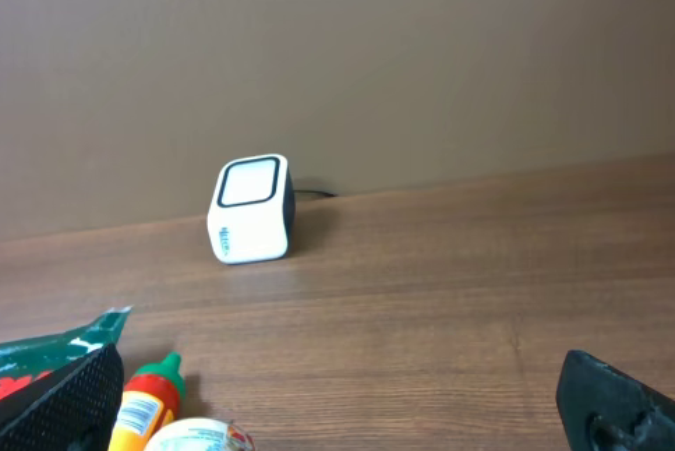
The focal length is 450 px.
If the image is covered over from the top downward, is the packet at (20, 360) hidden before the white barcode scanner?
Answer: no
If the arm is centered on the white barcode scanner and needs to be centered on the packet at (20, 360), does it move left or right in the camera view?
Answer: left
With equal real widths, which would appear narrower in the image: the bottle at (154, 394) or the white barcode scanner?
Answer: the white barcode scanner
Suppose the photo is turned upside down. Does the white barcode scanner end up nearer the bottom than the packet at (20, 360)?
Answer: yes
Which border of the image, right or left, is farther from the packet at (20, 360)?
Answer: right
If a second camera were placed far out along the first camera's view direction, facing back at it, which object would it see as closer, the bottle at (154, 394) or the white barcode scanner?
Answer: the white barcode scanner
